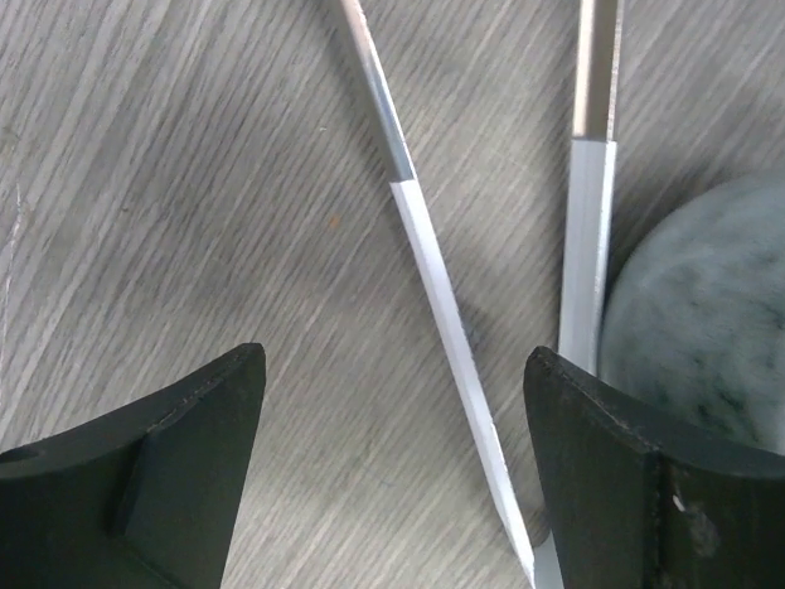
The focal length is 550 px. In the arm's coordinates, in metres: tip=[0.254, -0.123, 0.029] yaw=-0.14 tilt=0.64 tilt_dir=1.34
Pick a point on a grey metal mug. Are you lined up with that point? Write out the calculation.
Grey metal mug: pixel (774, 312)
Where the gripper would land if lowered straight down: (387, 336)
Error right in the image ≈ 0.069 m
Error up in the image ≈ 0.026 m
Image right, in the arm's axes = (cos(yaw), sin(yaw)) = (cos(-0.14), sin(-0.14)) = (0.990, -0.140)
Image up, in the arm's axes = (-sin(yaw), cos(yaw)) = (0.140, 0.990)
Move = error right × image right + error up × image up = 0.069 × (0.990, -0.140) + 0.026 × (0.140, 0.990) = (0.072, 0.016) m
Target = tip + move = (0.254, -0.123) + (0.072, 0.016) = (0.326, -0.107) m
Length of the move = √(0.072² + 0.016²) = 0.074 m
Lined up (within 0.02 m)? 0.074 ≥ 0.02, so no
